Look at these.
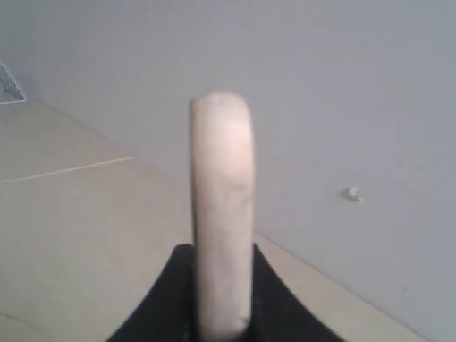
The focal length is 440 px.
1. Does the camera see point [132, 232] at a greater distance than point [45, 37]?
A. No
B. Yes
A. No
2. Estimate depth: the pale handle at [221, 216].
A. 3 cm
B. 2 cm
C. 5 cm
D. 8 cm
D. 8 cm
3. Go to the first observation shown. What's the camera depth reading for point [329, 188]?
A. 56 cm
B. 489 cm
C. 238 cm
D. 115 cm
A. 56 cm
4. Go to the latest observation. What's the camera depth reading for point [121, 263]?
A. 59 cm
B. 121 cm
A. 59 cm
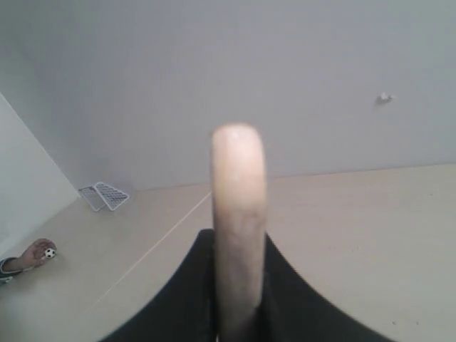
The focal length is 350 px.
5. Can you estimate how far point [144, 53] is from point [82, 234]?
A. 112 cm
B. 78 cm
B. 78 cm
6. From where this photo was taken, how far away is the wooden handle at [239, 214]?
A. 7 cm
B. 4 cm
A. 7 cm
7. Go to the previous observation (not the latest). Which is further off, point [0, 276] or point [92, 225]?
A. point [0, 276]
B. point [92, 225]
B. point [92, 225]
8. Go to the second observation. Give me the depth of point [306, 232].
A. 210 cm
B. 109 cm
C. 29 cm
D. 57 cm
D. 57 cm
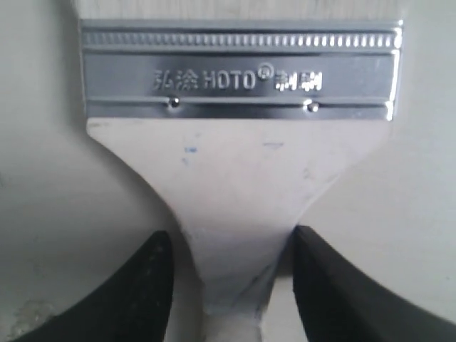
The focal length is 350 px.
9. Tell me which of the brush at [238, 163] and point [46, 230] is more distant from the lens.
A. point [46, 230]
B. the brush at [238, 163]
A. point [46, 230]
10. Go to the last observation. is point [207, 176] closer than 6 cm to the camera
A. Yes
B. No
B. No
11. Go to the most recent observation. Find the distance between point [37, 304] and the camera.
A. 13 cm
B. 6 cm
A. 13 cm
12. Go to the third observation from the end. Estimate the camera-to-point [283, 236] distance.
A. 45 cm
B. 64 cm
B. 64 cm
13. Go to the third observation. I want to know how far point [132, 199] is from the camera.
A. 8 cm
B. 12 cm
B. 12 cm
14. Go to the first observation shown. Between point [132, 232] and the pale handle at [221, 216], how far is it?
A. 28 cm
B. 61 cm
B. 61 cm
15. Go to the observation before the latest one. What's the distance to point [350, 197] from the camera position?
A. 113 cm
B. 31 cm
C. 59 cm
C. 59 cm
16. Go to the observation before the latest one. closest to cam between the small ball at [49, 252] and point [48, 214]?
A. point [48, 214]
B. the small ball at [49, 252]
B. the small ball at [49, 252]
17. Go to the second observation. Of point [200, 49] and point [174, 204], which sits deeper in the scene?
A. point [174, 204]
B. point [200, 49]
A. point [174, 204]
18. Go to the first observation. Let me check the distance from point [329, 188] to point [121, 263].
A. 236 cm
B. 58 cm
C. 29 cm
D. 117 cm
C. 29 cm
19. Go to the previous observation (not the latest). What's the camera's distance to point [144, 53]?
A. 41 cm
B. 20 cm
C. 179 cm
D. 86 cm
D. 86 cm
